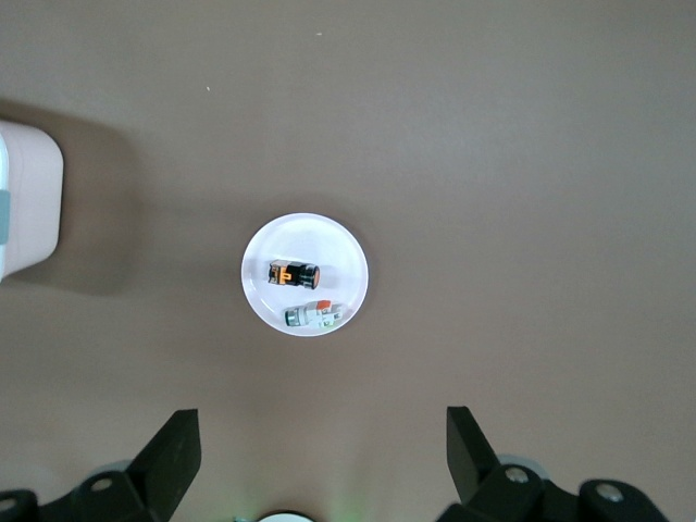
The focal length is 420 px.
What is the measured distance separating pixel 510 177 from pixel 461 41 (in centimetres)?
19.3

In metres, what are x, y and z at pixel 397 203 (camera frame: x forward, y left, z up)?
(0.601, -0.067, 0.084)

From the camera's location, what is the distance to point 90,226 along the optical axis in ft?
2.042

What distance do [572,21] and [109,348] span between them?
81.9 cm

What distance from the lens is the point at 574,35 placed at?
54.5 cm

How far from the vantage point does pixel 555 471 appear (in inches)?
26.97

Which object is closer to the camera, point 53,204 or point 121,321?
point 53,204

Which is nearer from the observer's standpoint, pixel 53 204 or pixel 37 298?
pixel 53 204

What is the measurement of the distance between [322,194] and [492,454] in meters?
0.515

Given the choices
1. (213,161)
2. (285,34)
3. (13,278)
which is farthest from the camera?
(13,278)

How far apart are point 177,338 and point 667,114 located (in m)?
0.773

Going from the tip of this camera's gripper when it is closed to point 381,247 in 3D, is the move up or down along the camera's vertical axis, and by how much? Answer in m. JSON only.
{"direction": "up", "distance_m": 0.082}

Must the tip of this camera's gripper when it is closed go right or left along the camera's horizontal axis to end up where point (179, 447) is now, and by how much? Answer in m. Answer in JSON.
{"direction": "left", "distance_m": 0.043}

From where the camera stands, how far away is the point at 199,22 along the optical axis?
0.557 metres

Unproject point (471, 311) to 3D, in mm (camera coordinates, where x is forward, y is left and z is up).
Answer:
(631, -181, -73)

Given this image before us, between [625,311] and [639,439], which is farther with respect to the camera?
[639,439]

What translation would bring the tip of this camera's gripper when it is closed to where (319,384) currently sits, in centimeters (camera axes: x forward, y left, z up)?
(50.2, 3.9, -13.3)

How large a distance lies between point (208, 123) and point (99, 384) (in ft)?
1.492

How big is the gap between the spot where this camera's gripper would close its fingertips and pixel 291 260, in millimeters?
467

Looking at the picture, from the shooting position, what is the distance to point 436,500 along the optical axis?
2.313 ft

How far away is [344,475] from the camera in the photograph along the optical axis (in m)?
0.701

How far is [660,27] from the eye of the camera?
1.772 ft

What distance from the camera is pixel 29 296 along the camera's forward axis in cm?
64.9

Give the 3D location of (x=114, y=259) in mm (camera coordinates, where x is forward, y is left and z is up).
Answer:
(633, 357, 5)

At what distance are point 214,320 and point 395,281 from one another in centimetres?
28.4

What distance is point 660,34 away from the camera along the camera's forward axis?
0.542m

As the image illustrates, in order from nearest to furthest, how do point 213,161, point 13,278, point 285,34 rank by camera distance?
1. point 285,34
2. point 213,161
3. point 13,278
